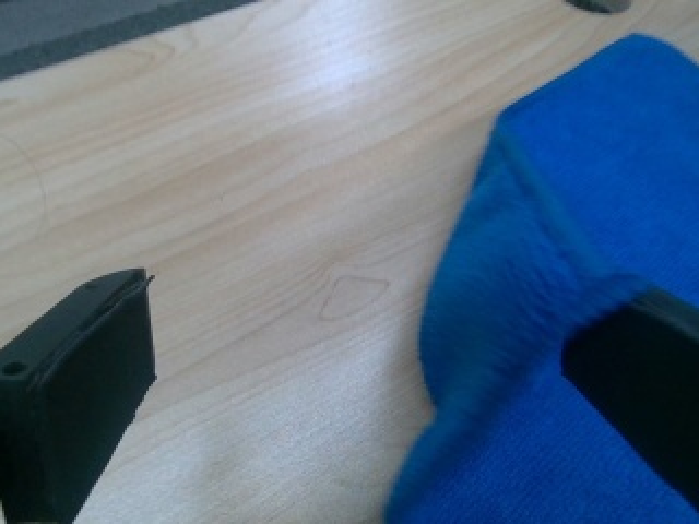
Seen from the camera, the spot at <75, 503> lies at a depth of 0.067 m.
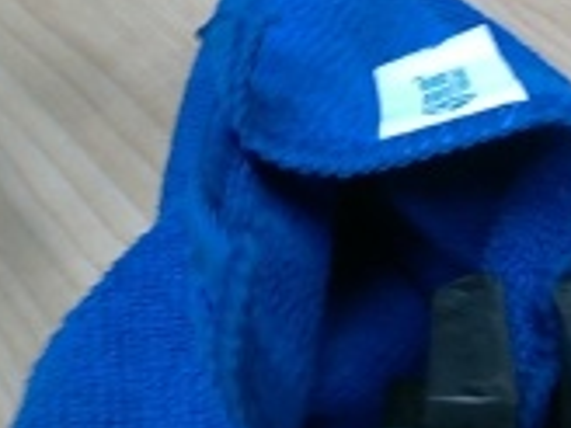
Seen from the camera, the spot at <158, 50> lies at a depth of 0.266 m.
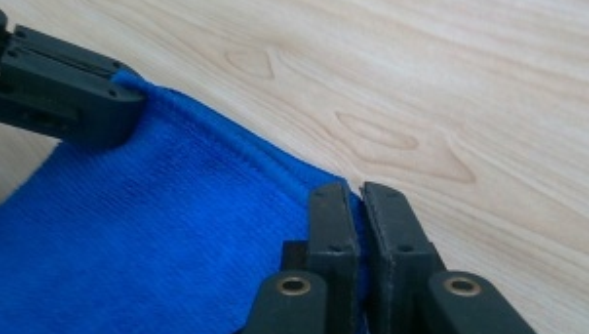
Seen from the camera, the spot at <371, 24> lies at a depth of 0.210 m.
